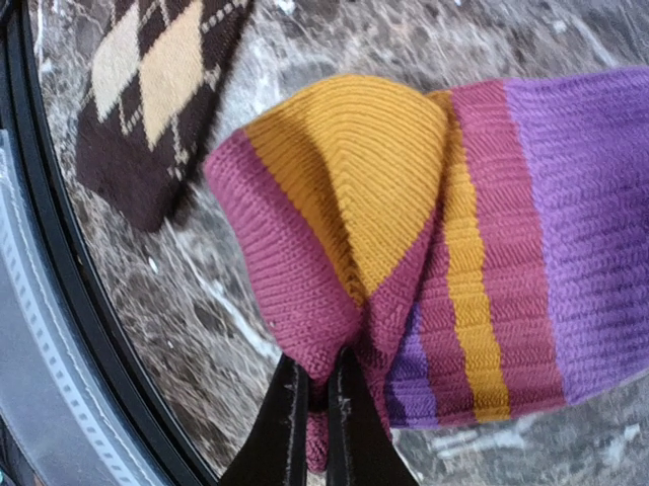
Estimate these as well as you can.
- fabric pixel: (405, 203)
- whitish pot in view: no
